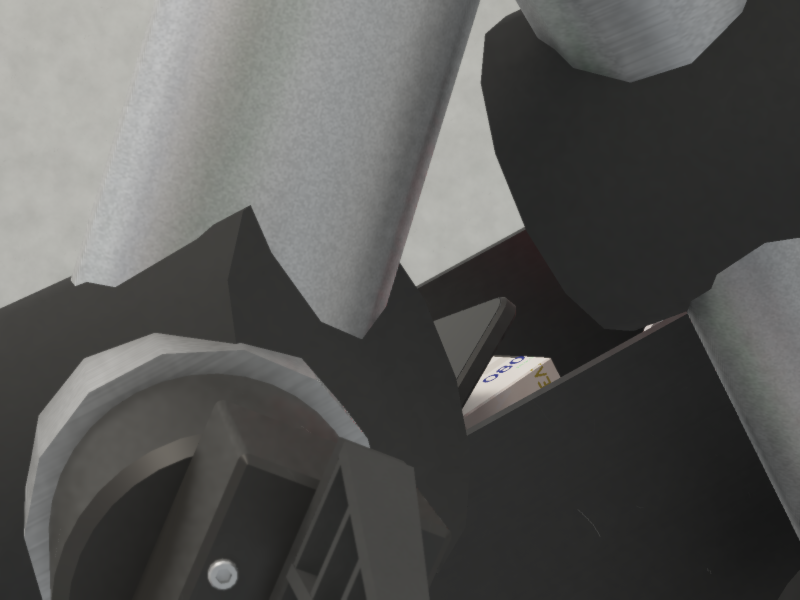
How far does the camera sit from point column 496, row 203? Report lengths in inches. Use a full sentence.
Along the camera's viewing axis, point column 496, row 203 is 140.5 in out.

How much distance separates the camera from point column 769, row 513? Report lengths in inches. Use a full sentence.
Relative to the camera, point column 769, row 513 sits at a depth of 24.9 in.

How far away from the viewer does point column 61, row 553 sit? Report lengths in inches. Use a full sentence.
Point column 61, row 553 is at a depth of 12.9 in.

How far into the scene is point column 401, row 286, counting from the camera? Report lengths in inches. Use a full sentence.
The camera is separated from point column 401, row 286 by 18.4 in.

